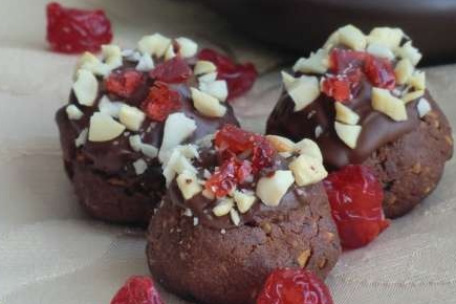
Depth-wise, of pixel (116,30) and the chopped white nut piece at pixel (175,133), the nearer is the chopped white nut piece at pixel (175,133).
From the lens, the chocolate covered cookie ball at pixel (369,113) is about 10.8 inches away.
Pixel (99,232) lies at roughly 11.2 inches from the camera.
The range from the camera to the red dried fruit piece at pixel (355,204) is 10.8 inches.
